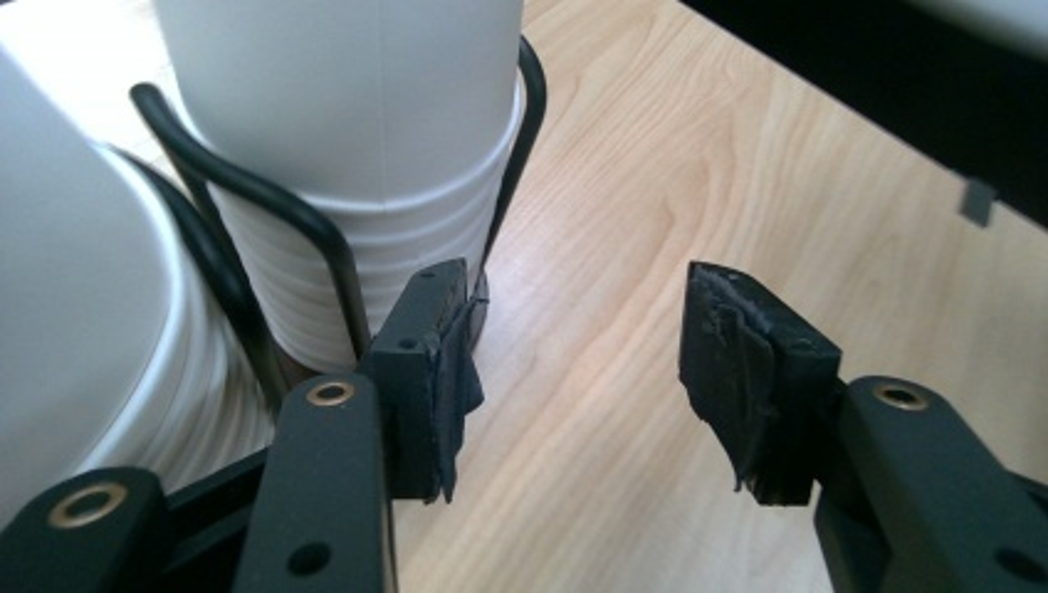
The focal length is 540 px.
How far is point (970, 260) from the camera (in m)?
0.356
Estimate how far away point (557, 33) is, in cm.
38.5
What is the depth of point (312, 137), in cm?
10.8
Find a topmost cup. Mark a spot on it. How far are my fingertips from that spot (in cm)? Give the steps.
Where the fingertips would meet: at (572, 327), depth ≈ 11.2 cm
Topmost cup: at (347, 92), depth ≈ 10.1 cm
Forward = object depth - fingertip depth = 10.1 - 11.2 = -1.1 cm
Right of the fingertips ≈ -4.4 cm
Down from the fingertips ≈ -4.5 cm
Straight-line distance = √(forward² + right² + down²) = √((-1.1)² + (-4.4)² + (-4.5)²) = 6.4 cm
